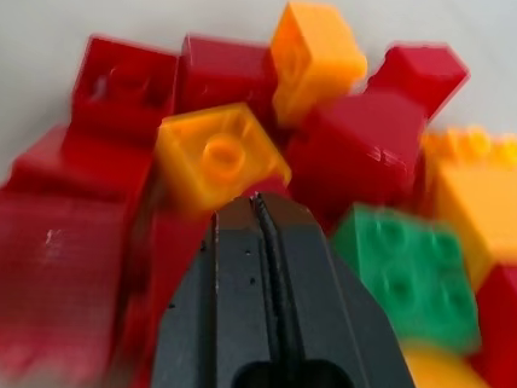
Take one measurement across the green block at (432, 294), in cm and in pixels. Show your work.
Physical size: about 4.2 cm
Endpoints: (368, 207), (474, 350)
Size in the image = sqrt((474 - 368)^2 + (350 - 207)^2) = 178 px
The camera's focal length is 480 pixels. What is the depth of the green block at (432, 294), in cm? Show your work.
Depth = focal length * physical size / size in the image = 480 * 4.2 / 178 = 11.3 cm
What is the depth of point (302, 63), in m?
0.15
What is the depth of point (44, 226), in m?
0.10
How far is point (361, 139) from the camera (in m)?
0.14
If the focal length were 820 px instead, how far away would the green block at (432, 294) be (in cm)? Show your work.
Depth = focal length * physical size / size in the image = 820 * 4.2 / 178 = 19.3 cm
